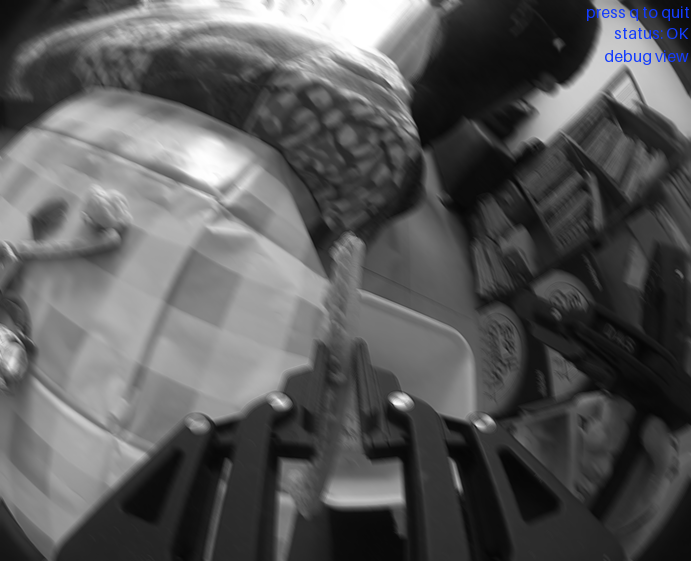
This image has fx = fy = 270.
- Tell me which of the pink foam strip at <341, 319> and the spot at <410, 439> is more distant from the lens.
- the pink foam strip at <341, 319>
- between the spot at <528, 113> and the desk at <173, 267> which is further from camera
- the spot at <528, 113>
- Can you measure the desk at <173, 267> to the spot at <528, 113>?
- approx. 192.2 cm
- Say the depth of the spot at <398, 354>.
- approx. 36.6 cm
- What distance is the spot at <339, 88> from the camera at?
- approx. 36.2 cm
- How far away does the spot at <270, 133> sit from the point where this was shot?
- approx. 36.9 cm
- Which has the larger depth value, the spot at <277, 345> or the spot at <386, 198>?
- the spot at <386, 198>
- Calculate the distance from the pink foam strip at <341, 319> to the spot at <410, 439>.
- approx. 6.7 cm
